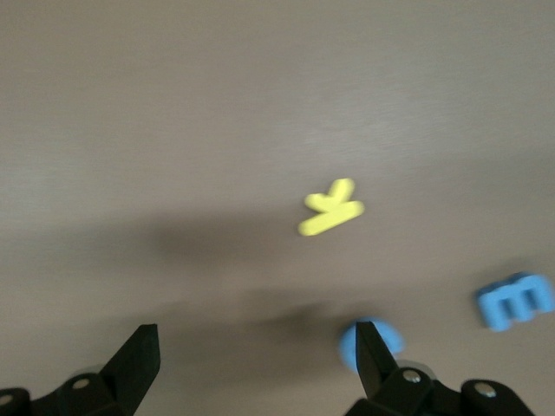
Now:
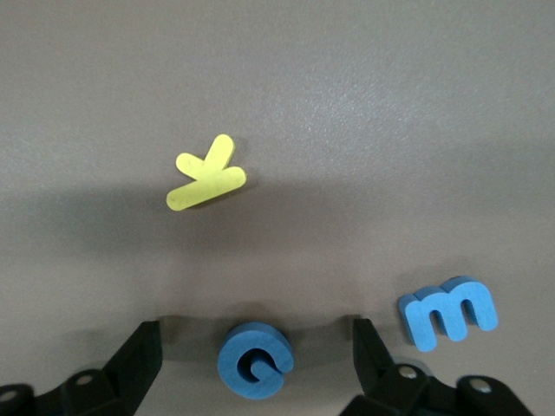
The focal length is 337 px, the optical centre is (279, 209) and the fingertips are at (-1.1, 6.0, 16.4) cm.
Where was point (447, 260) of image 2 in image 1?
[510, 259]
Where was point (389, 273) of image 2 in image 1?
[466, 272]
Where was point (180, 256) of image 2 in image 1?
[308, 269]
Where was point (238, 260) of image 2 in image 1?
[353, 269]
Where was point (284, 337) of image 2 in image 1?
[391, 325]
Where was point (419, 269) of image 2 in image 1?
[488, 268]
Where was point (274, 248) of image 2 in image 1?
[381, 259]
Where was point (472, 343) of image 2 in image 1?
[536, 323]
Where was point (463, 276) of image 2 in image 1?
[525, 271]
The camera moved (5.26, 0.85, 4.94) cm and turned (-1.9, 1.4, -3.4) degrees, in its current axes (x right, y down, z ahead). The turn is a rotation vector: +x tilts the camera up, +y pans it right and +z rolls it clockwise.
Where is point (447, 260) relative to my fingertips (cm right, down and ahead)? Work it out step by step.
In image 1: (510, 259)
Lens distortion: small
Corrected for the turn = (510, 259) rotated by (1.9, -1.4, 3.4) degrees = (494, 260)
Shift in x = 494 − 447 = 47 px
Pixels from centre = 494 − 279 = 215 px
Depth = (focal length × move right − pixels from centre × move ahead) ÷ shift = (337 × 5.26 − 215 × 4.94) ÷ 47 = (1772.62 − 1062.1) ÷ 47 = 710.52 ÷ 47 = 15.1 cm
Right of the camera = (x − centre x) × depth ÷ focal length = (447 − 279) × 15.1 ÷ 337 = 7.5 cm
Down from the camera = (y − centre y) × depth ÷ focal length = (260 − 209) × 15.1 ÷ 337 = 2.3 cm
From the fingertips = (right, down, depth) − fingertips = (7.5, 2.3, 15.1) − (-1.1, 6.0, 16.4) = (8.6, -3.7, -1.3) cm
Between the fingers? no
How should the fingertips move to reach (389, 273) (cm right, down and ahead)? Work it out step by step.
In image 1: (466, 272)
Lens distortion: small
Corrected for the turn = (466, 272) rotated by (1.9, -1.4, 3.4) degrees = (451, 270)
Shift in x = 451 − 389 = 62 px
Pixels from centre = 451 − 279 = 172 px
Depth = (focal length × move right − pixels from centre × move ahead) ÷ shift = (337 × 5.26 − 172 × 4.94) ÷ 62 = (1772.62 − 849.68) ÷ 62 = 922.94 ÷ 62 = 14.9 cm
Right of the camera = (x − centre x) × depth ÷ focal length = (389 − 279) × 14.9 ÷ 337 = 4.9 cm
Down from the camera = (y − centre y) × depth ÷ focal length = (273 − 209) × 14.9 ÷ 337 = 2.8 cm
From the fingertips = (right, down, depth) − fingertips = (4.9, 2.8, 14.9) − (-1.1, 6.0, 16.4) = (6.0, -3.2, -1.5) cm
Between the fingers? no
